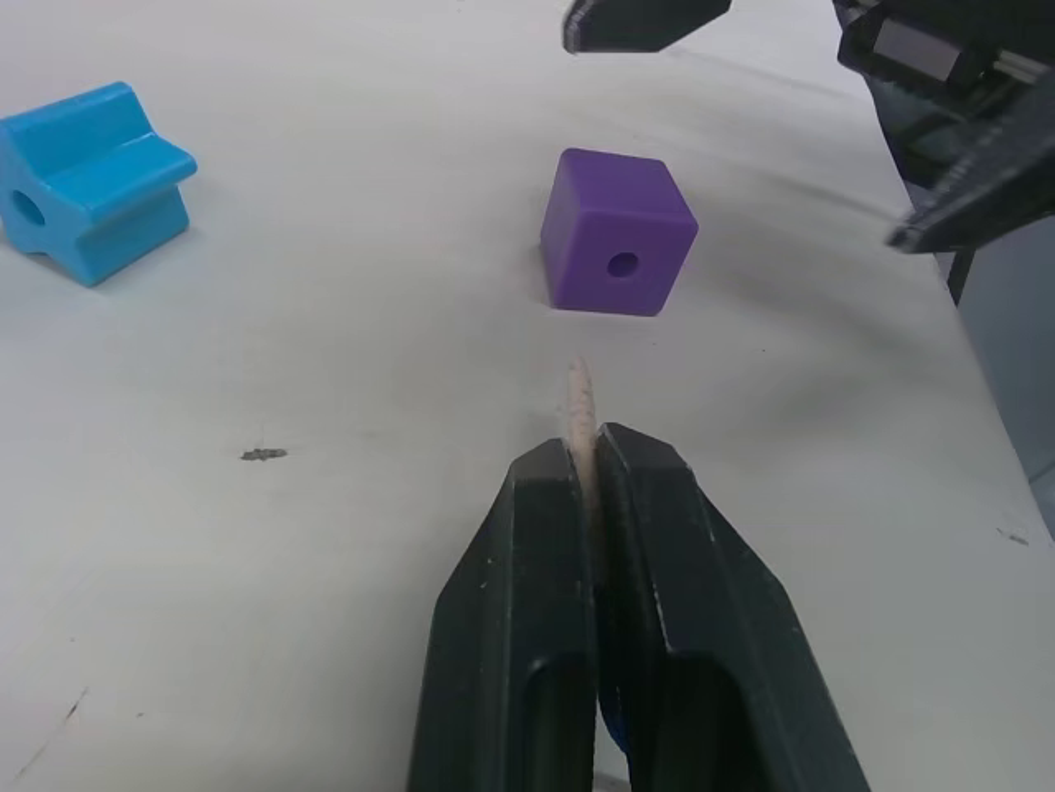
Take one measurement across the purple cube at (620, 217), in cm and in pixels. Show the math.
Real span ~ 3.9 cm
Edges: (608, 311), (629, 158)
Span in pixels = sqrt((629 - 608)**2 + (311 - 158)**2) = 154 px
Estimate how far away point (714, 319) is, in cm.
17.3
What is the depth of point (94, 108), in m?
0.134
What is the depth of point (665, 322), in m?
0.168
